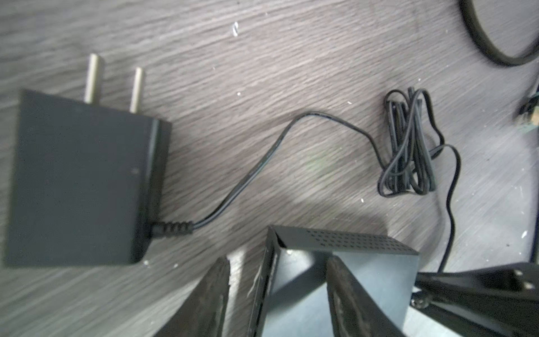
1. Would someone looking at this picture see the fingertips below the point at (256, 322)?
no
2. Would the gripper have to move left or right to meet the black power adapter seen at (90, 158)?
left
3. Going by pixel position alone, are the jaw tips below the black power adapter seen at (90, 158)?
yes
